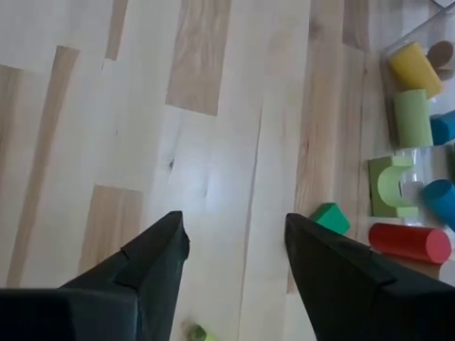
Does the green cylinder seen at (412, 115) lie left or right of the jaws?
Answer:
Right.
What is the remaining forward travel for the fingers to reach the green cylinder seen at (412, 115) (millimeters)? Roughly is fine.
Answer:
~223 mm.
